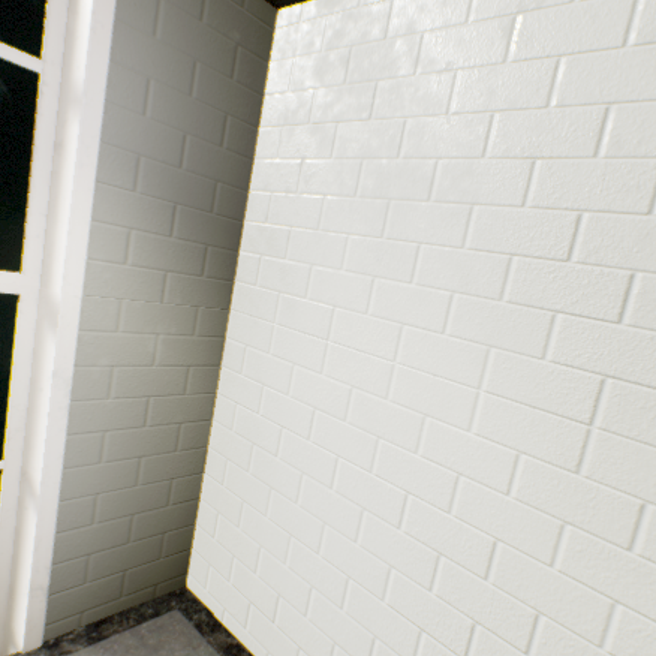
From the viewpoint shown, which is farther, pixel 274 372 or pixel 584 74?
pixel 274 372

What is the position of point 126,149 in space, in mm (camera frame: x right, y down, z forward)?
(-879, -785, 2273)

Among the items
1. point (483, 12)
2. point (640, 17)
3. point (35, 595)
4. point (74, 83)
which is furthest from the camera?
point (35, 595)

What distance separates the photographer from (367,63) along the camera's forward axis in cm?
220

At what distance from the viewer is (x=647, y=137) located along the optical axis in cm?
140

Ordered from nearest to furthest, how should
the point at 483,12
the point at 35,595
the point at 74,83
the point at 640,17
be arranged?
the point at 640,17
the point at 483,12
the point at 74,83
the point at 35,595

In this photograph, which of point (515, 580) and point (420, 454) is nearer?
point (515, 580)

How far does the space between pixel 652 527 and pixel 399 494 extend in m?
0.92

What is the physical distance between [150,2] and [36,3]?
1.41 feet

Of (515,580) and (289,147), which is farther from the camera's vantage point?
(289,147)

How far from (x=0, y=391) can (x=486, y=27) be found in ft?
8.31

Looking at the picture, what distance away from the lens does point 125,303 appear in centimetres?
240

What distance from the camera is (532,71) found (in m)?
1.66

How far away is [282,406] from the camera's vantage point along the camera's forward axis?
2.47 meters

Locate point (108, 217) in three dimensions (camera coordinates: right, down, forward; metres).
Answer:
(-0.97, -0.48, 2.28)

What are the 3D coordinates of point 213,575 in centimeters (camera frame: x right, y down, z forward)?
(-66, 146, 281)

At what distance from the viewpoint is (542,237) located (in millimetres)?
1596

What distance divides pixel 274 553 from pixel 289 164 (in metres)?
2.00

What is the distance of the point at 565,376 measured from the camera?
1.51 metres

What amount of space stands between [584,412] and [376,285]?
0.99 meters

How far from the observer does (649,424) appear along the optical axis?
1333 millimetres

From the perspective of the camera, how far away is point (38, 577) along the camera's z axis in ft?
7.70

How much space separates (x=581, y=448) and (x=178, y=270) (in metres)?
2.03
